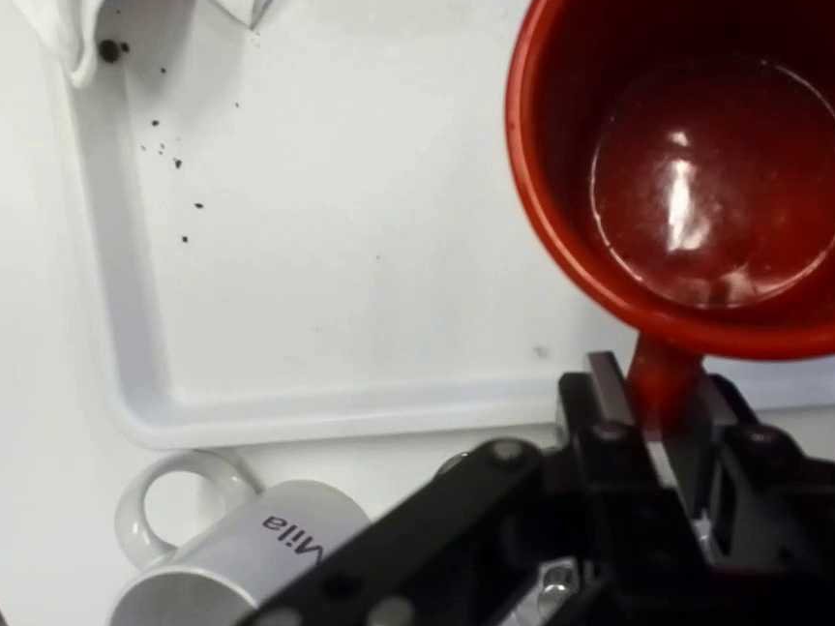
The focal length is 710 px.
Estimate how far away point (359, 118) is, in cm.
33.0
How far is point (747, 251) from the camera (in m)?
0.173
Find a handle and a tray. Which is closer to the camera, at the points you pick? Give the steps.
Handle: at (665, 370), depth ≈ 15.4 cm
Tray: at (342, 304), depth ≈ 34.1 cm
Compare the depths: 15.4 < 34.1
Answer: handle
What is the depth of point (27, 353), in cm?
38.8
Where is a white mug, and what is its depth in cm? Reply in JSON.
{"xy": [252, 539], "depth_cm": 29.4}
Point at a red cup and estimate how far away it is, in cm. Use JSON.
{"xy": [785, 130], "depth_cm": 17.0}
